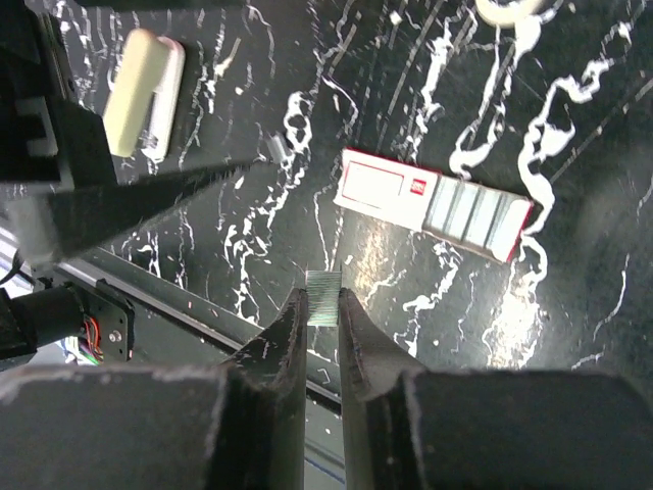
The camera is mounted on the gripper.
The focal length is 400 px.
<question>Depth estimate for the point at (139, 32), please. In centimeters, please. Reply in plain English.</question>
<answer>The depth of the point at (139, 32) is 31.3 cm.</answer>
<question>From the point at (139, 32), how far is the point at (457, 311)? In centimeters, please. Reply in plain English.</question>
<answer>The distance of the point at (139, 32) from the point at (457, 311) is about 32.3 cm.</answer>
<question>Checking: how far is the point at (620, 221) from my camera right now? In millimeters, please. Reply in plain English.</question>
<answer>The point at (620, 221) sits 217 mm from the camera.</answer>
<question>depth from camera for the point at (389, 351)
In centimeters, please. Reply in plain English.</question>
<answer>The camera is separated from the point at (389, 351) by 8.8 cm.</answer>
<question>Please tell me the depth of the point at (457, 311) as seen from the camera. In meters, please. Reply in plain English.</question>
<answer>Looking through the camera, the point at (457, 311) is about 0.271 m away.</answer>
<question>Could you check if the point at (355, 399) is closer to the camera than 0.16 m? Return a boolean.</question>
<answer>True</answer>
